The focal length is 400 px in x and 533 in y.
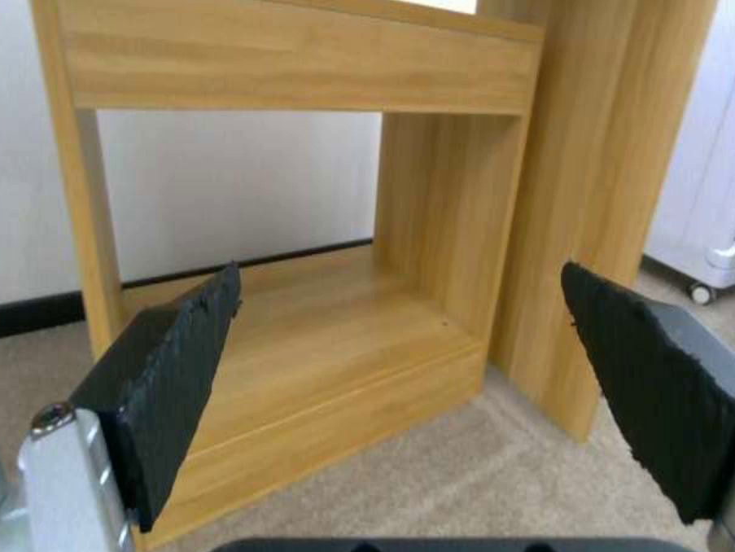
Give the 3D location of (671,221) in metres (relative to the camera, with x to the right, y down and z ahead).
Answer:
(0.920, -0.123, 1.159)

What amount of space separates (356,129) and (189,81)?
689 mm

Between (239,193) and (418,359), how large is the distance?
53.7 cm

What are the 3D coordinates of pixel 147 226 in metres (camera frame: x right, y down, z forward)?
(-0.479, -0.081, 0.857)

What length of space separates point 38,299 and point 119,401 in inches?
37.61

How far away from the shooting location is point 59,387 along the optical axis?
2.308 feet

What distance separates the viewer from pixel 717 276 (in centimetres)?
107.6

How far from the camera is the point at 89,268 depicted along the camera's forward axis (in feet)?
1.174

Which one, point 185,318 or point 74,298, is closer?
point 185,318

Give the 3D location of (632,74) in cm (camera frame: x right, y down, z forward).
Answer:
(36.7, -20.9, 53.3)

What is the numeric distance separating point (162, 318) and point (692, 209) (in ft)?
4.674

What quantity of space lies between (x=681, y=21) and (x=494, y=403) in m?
0.515

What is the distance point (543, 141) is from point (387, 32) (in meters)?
0.354

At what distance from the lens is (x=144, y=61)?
1.128 ft

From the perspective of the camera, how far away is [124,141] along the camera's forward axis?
0.788 metres

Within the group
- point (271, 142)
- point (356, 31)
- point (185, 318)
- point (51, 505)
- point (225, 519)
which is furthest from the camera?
point (271, 142)

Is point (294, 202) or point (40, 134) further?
point (294, 202)

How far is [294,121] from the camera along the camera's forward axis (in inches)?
37.08

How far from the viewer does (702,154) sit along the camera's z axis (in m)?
1.077

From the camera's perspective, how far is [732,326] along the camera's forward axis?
1.033 m

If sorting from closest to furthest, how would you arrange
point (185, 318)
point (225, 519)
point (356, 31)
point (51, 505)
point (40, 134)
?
1. point (51, 505)
2. point (185, 318)
3. point (356, 31)
4. point (225, 519)
5. point (40, 134)

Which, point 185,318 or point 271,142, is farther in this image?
point 271,142

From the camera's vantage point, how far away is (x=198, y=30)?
0.357 metres
